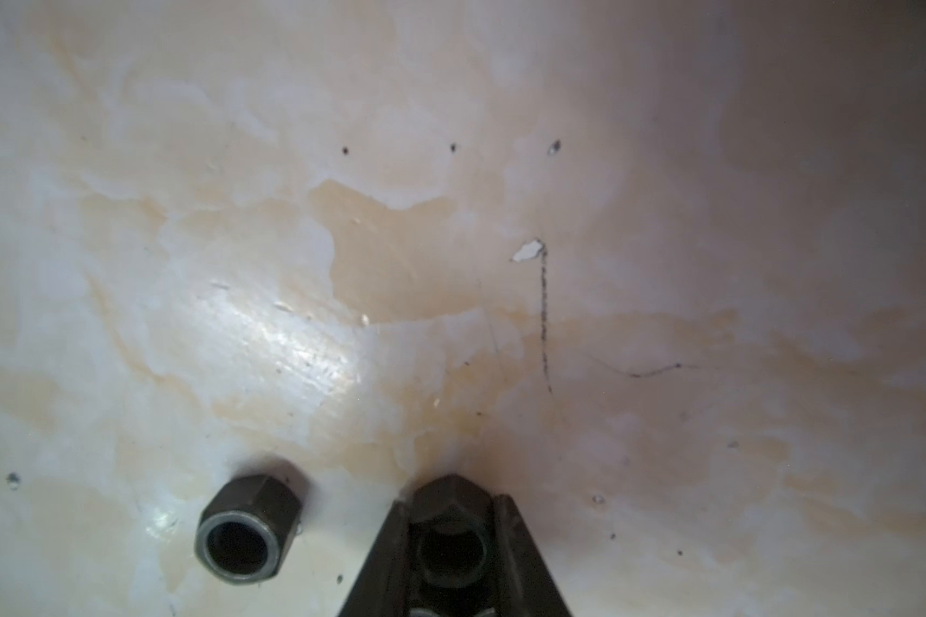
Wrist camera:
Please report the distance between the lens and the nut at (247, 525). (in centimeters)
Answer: I'd estimate 8.5 cm.
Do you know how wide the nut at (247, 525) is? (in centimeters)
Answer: 2.0 cm, roughly.
